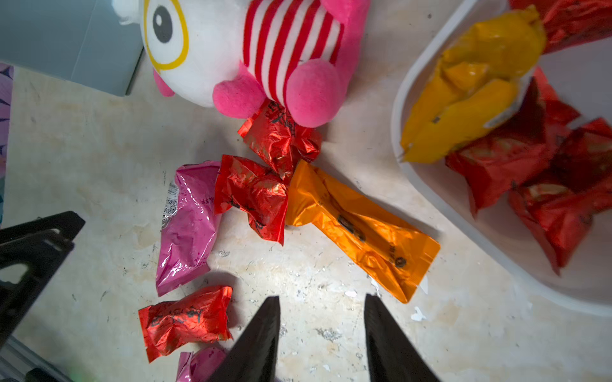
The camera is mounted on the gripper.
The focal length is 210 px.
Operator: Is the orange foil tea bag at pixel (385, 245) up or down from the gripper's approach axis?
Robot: To aim directly at the orange foil tea bag at pixel (385, 245), the end effector must shift, in its own frame, down.
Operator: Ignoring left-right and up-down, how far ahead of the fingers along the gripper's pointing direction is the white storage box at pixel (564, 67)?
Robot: The white storage box at pixel (564, 67): 11.1 cm.
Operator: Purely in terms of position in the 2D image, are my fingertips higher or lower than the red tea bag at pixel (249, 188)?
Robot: The fingertips are lower in the 2D image.
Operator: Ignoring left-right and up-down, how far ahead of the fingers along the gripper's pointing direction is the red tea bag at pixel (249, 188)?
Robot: The red tea bag at pixel (249, 188): 11.0 cm.
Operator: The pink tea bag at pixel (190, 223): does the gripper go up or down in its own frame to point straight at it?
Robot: To aim directly at the pink tea bag at pixel (190, 223), the end effector must shift, in its own frame, down.
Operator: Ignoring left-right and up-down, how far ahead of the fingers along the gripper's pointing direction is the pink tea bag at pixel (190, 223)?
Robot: The pink tea bag at pixel (190, 223): 10.6 cm.
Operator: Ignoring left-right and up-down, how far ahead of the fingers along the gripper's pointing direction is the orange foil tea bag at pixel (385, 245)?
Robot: The orange foil tea bag at pixel (385, 245): 7.5 cm.
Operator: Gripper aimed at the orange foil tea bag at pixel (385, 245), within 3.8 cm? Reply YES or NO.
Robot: NO
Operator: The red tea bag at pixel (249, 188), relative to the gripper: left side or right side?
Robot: That's left.
